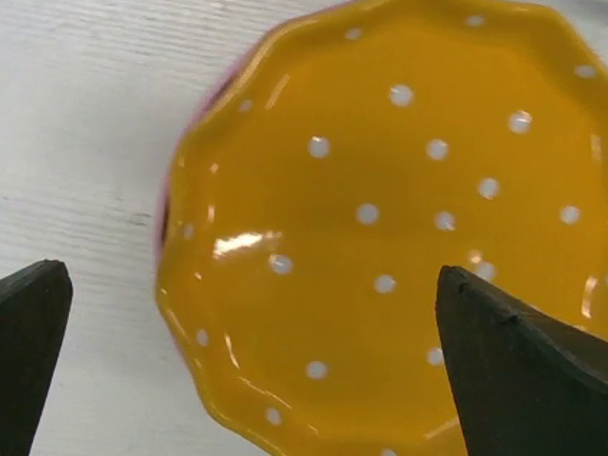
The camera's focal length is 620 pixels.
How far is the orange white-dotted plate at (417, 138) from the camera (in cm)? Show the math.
Actual size ≈ 19.0 cm
Edges: (198, 387), (602, 65)
Apparent size = sqrt((602 - 198)^2 + (387 - 65)^2) = 517 px
Depth = focal length * actual size / apparent size = 620 * 19.0 / 517 = 22.8 cm
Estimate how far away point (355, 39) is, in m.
0.220
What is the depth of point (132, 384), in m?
0.296
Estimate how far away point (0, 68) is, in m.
0.264
